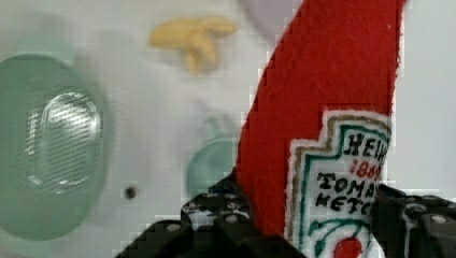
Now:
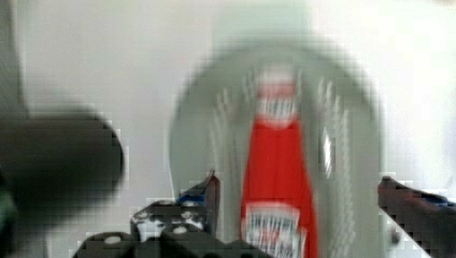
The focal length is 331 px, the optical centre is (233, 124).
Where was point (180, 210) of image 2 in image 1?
on the gripper
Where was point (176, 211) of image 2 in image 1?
on the gripper
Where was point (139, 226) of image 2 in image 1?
on the gripper
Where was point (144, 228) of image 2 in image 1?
on the gripper
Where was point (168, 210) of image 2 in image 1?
on the gripper
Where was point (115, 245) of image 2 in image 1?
on the gripper
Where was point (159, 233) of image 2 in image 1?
on the gripper
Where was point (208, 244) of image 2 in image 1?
on the gripper
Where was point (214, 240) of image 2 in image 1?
on the gripper
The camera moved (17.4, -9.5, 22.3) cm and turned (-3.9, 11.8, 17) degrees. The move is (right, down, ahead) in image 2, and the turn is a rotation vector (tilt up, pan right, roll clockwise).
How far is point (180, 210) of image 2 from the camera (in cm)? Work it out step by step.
Match in image 1: it moves with the camera, so can't triangulate
Depth by eye ≈ 11.7 cm
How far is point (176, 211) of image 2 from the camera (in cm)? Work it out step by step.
Match in image 1: it moves with the camera, so can't triangulate
Depth by eye ≈ 11.6 cm
